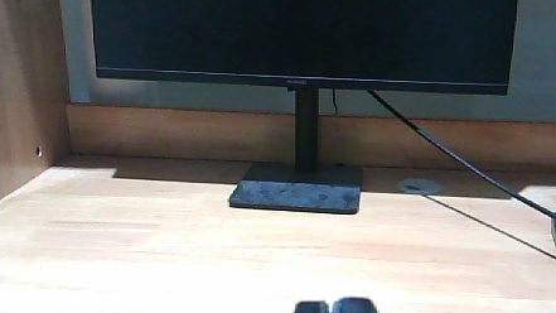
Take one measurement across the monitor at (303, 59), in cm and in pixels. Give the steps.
Real size ≈ 53.4 cm
Edge pixels: (96, 59), (511, 59)
Apparent size = 511 - 96 = 415 px
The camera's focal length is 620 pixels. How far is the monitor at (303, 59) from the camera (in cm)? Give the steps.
Distance from the camera = focal length × real size / apparent size = 620 × 53.4 / 415 = 79.8 cm
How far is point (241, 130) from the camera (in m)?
0.992
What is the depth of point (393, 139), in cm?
98.8
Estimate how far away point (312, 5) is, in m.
0.788
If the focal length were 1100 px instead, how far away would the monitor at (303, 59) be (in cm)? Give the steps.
Distance from the camera = focal length × real size / apparent size = 1100 × 53.4 / 415 = 141.5 cm
